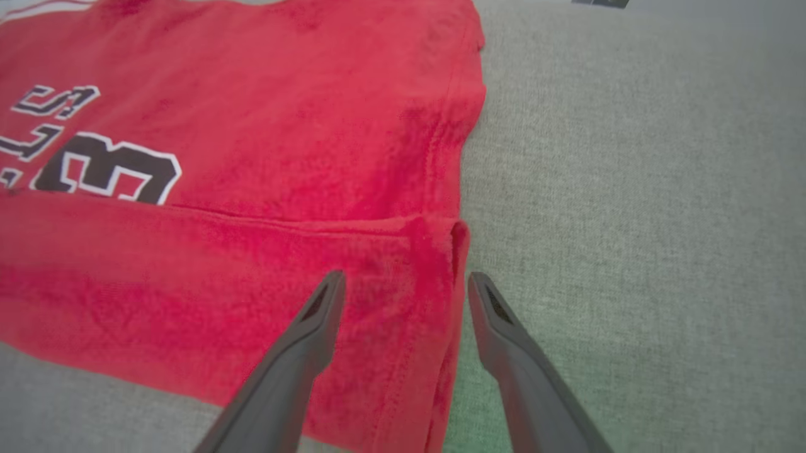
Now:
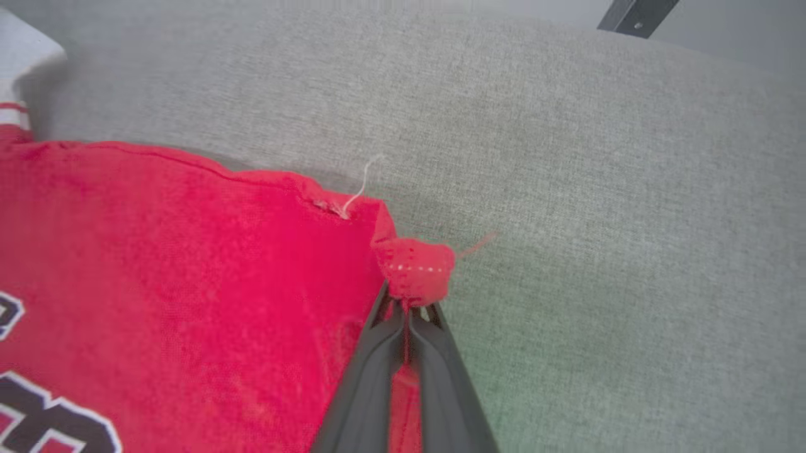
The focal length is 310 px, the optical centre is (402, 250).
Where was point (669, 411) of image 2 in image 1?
[681, 253]
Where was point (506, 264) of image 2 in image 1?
[508, 142]
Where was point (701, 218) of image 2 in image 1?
[670, 103]
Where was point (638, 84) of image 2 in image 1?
[597, 20]
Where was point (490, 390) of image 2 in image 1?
[509, 244]
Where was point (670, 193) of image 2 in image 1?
[640, 87]
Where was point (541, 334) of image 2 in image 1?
[549, 194]
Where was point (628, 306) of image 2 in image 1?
[623, 168]
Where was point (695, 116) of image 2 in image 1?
[648, 39]
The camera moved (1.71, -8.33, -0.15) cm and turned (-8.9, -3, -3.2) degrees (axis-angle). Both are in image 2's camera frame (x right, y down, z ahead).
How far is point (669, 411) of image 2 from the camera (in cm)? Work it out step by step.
Match in image 1: (681, 253)
Lens distortion: too large to triangulate
Estimated depth: about 13.1 cm
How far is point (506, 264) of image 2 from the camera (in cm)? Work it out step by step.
Match in image 1: (508, 142)
Lens distortion: small
Without the rotation = (508, 142) rotated by (8.9, 3, 3.2) degrees = (543, 89)
Shift in y = 89 - 264 = -175 px
Pixels from centre = 89 - 250 = -161 px
Depth = (focal length * move down - pixels from centre * move ahead) / shift = (310 * (-8.33) - (-161) * (-0.15)) / (-175) = (-2582.3 - 24.15) / (-175) = -2606.45 / (-175) = 14.9 cm
